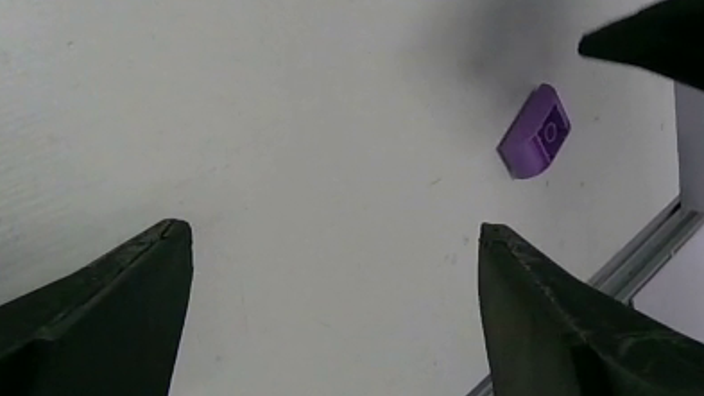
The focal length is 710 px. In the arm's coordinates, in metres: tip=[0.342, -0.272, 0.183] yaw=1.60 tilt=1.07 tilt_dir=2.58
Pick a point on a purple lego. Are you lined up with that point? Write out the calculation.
Purple lego: pixel (532, 144)
Going straight down, the gripper lands at: (33, 182)
Error right in the image ≈ 0.312 m
Error up in the image ≈ 0.005 m
Image right, in the arm's axes = (cos(yaw), sin(yaw)) = (cos(1.60), sin(1.60)) = (-0.029, 1.000)
Image up, in the arm's axes = (-sin(yaw), cos(yaw)) = (-1.000, -0.029)
Move = error right × image right + error up × image up = 0.312 × (-0.029, 1.000) + 0.005 × (-1.000, -0.029) = (-0.014, 0.312) m
Goal = tip + move = (0.342, -0.272) + (-0.014, 0.312) = (0.328, 0.040) m
Length of the move = √((-0.014)² + 0.312²) = 0.312 m
Lined up (within 0.02 m)? 0.312 ≥ 0.02, so no
